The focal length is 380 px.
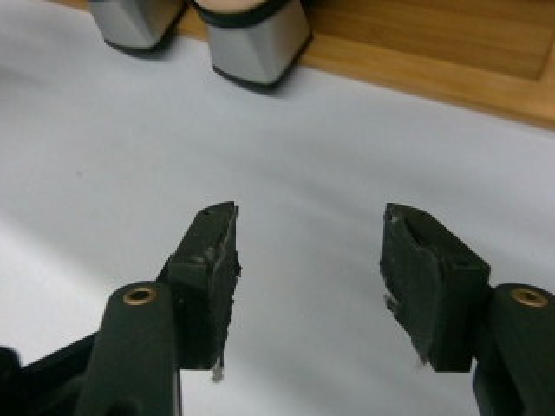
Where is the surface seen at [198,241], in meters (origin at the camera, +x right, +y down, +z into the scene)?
(-0.017, 0.007, 0.080)

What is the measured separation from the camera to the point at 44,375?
6.0 cm

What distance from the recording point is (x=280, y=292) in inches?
7.59

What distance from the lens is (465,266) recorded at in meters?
0.07

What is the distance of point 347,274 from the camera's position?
0.19 metres

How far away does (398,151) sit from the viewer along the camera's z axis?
20.7 cm

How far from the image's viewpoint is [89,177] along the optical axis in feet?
0.81

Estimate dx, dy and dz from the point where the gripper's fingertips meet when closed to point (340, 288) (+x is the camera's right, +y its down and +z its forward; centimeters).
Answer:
(2.3, 3.3, 7.4)

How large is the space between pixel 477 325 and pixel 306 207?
13.9 centimetres

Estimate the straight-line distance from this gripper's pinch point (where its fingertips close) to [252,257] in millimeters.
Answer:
95

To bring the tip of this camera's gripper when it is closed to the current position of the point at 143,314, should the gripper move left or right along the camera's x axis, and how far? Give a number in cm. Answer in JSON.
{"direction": "left", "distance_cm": 3.1}

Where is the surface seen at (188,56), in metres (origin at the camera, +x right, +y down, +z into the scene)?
(-0.064, -0.109, 0.270)

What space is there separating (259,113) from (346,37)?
0.07m

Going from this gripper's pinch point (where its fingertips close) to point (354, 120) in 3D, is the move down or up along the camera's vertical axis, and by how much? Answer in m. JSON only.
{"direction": "up", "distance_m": 0.058}

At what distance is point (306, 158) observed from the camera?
0.22m

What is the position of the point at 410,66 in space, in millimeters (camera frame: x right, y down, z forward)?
(76, -81, 215)

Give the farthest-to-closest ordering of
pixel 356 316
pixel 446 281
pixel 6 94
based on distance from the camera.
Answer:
pixel 6 94
pixel 356 316
pixel 446 281

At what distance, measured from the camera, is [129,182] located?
239 millimetres

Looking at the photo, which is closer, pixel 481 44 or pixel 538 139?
pixel 538 139

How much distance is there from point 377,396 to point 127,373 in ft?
0.48

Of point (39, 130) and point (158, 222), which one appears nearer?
point (158, 222)

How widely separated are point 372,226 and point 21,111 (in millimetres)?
276

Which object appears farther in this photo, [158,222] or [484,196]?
[158,222]

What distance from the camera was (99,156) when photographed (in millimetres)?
253

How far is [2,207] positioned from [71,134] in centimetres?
6.7

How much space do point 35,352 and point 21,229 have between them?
8.2cm

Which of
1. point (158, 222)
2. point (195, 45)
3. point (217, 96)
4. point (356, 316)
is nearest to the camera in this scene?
point (356, 316)
